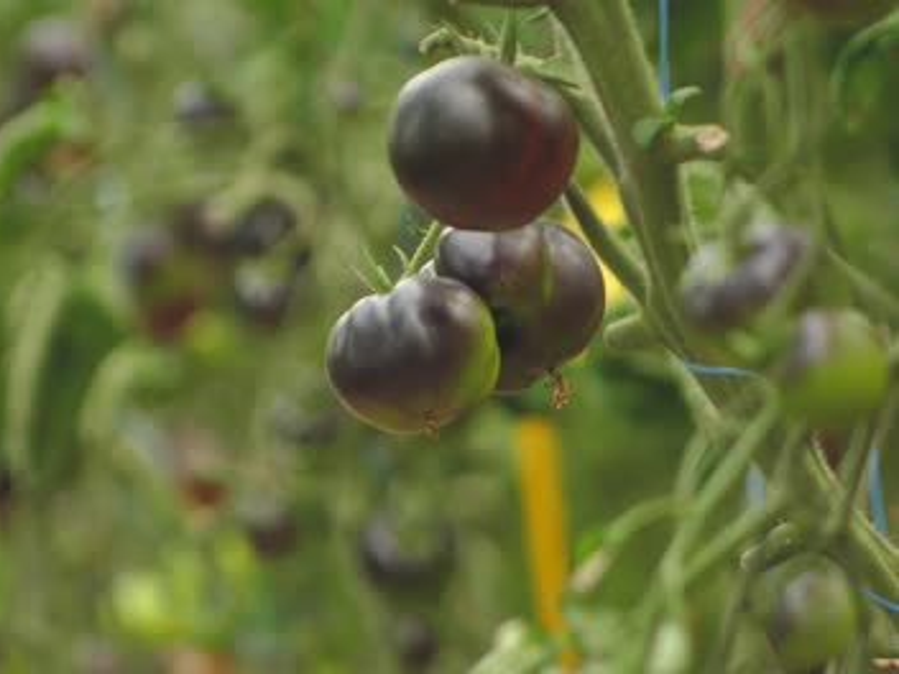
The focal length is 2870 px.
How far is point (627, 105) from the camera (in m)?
0.934
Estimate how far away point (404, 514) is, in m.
1.619
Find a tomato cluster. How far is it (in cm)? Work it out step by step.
Position in the image: (481, 256)
Opposite edges: (430, 430), (517, 70)
Size in the image = sqrt((517 - 430)**2 + (430 - 70)**2) = 370 px
Physical size ~ 12.0 cm
Depth = focal length * physical size / size in the image = 2870 * 12.0 / 370 = 93.1 cm
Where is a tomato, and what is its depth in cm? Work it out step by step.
Position in the image: (481, 144)
Opposite edges: (392, 121), (573, 169)
Size in the image = sqrt((573 - 392)**2 + (169 - 121)**2) = 187 px
Physical size ~ 5.8 cm
Depth = focal length * physical size / size in the image = 2870 * 5.8 / 187 = 89.0 cm
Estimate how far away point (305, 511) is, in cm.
180.6
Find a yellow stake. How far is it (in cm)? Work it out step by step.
Position in the image: (542, 516)
Opposite edges: (535, 417), (565, 667)
Size in the image = sqrt((565 - 535)**2 + (667 - 417)**2) = 252 px
Physical size ~ 14.0 cm
Depth = focal length * physical size / size in the image = 2870 * 14.0 / 252 = 159.4 cm
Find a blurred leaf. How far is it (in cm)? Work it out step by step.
Position in the image: (52, 368)
Opposite edges: (37, 483), (65, 269)
Size in the image = sqrt((65 - 37)**2 + (483 - 269)**2) = 216 px
Physical size ~ 11.9 cm
Depth = focal length * physical size / size in the image = 2870 * 11.9 / 216 = 158.1 cm
